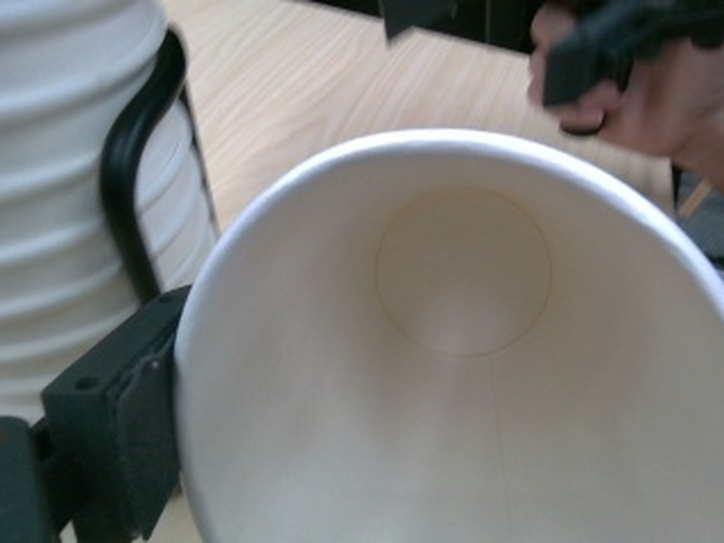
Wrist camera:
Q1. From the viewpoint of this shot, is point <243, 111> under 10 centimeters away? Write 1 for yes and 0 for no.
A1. 0

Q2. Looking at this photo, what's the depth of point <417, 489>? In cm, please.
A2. Approximately 9.7 centimeters.

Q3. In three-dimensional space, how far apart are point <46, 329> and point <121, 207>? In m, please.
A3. Somewhere around 0.038 meters.

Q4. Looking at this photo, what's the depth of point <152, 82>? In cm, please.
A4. Around 10.4 centimeters.

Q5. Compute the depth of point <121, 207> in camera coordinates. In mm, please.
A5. Point <121, 207> sits about 98 millimeters away.

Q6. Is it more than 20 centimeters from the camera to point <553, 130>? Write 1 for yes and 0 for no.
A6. 1

